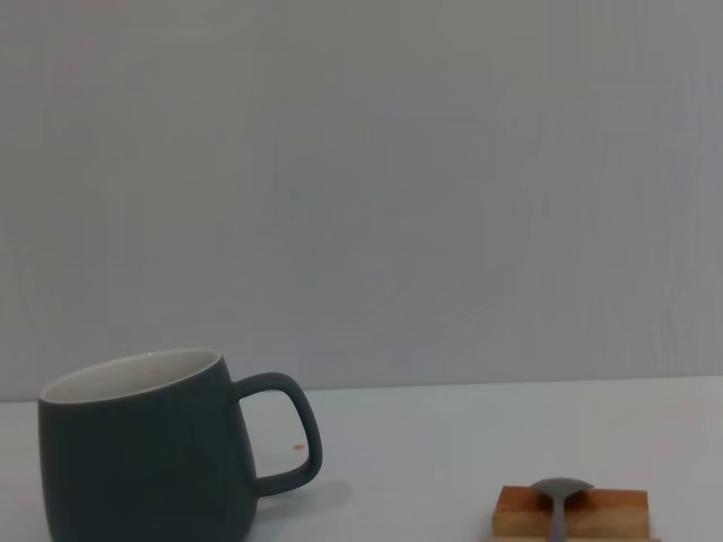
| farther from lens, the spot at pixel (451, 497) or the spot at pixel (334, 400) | spot at pixel (334, 400) |
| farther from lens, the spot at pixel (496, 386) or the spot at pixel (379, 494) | spot at pixel (496, 386) |
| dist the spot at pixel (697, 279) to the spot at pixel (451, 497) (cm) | 24.7 |
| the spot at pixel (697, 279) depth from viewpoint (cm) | 47.2 |
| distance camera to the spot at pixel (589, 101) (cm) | 45.8 |
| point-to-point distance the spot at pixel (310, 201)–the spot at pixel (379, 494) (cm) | 23.2 |
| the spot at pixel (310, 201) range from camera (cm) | 50.9 |
